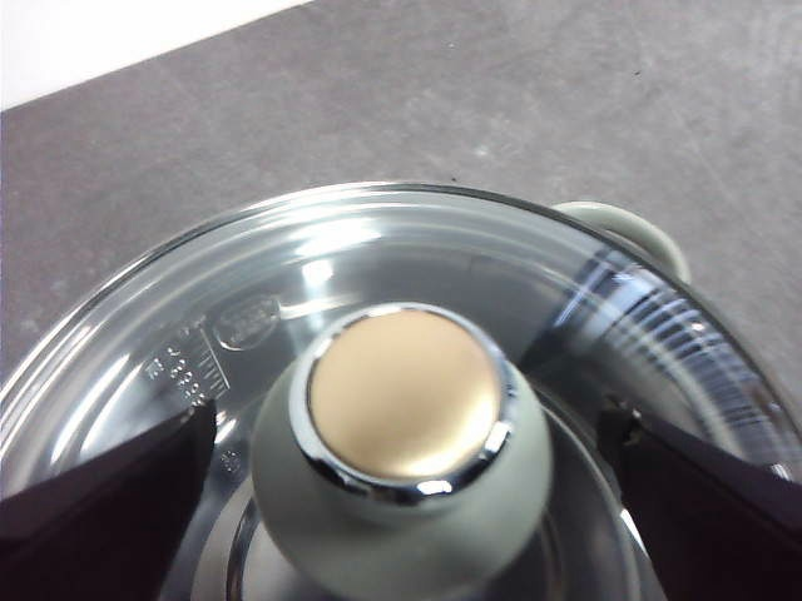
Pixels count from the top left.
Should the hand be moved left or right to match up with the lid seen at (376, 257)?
Left.
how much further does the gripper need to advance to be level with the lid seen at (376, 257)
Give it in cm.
11.0 cm.
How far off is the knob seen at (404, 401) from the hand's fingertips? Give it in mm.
16 mm.
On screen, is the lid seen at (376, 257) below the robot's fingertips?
No.
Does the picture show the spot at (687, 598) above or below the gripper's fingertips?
Below.
